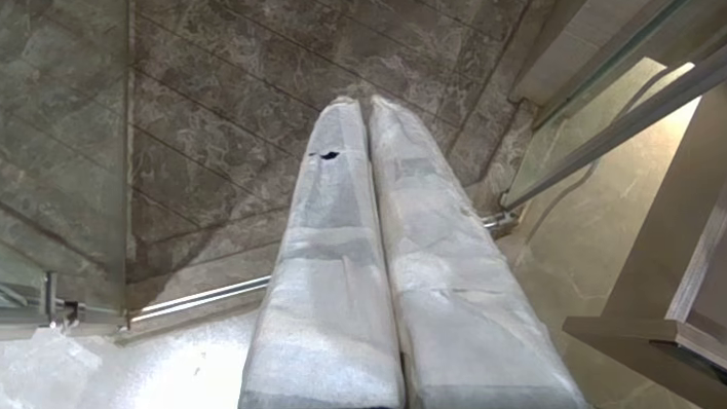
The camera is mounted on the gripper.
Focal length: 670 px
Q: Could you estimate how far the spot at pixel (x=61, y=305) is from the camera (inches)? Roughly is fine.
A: 25 in.
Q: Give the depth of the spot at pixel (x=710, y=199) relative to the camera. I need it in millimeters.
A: 649 mm.
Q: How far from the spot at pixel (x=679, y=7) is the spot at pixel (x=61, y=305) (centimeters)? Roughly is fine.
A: 64 cm.
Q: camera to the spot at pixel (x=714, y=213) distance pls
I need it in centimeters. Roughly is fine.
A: 63 cm.
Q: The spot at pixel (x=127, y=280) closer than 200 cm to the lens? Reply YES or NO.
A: YES.
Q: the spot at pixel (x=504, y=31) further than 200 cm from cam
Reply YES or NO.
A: NO.
